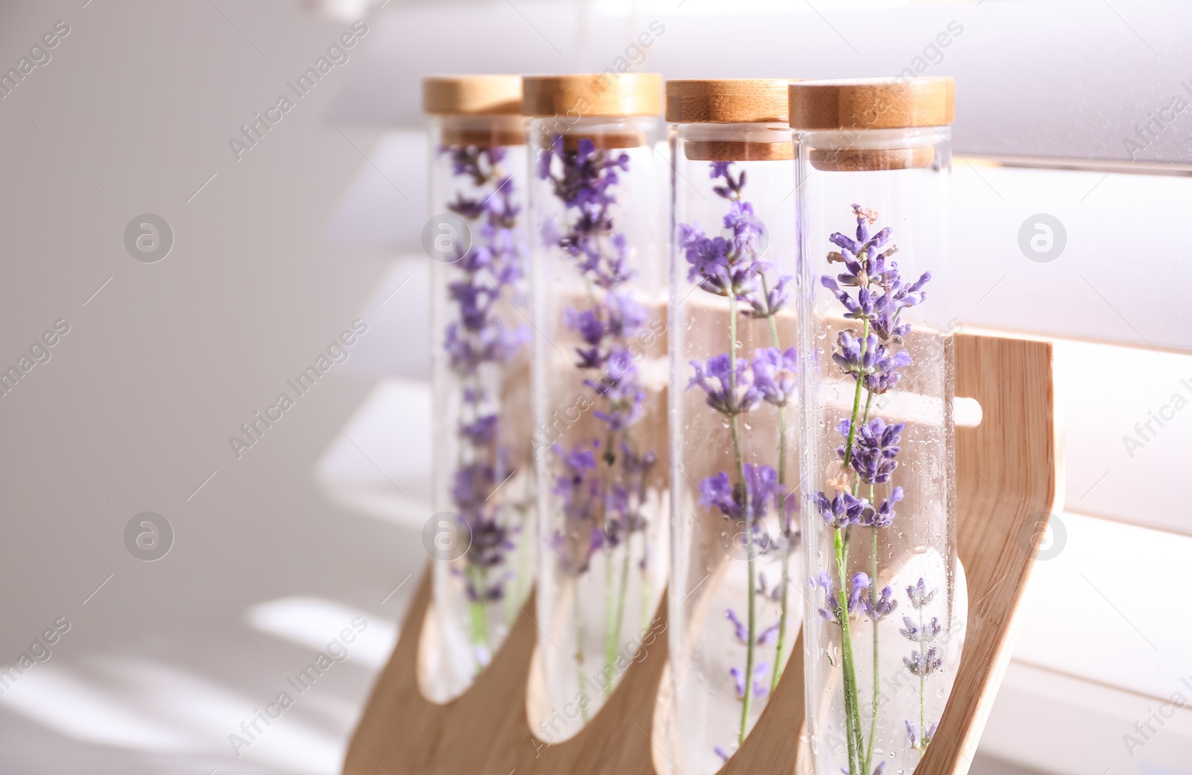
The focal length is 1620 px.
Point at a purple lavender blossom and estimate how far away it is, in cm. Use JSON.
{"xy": [870, 448], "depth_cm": 29.4}
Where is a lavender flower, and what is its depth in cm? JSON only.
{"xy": [478, 361], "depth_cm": 39.5}
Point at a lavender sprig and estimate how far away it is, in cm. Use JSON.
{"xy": [744, 396], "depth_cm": 32.4}
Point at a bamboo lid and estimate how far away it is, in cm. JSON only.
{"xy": [872, 104], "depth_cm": 28.1}
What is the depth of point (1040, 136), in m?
0.341
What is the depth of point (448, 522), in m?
0.399
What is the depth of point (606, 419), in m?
0.358
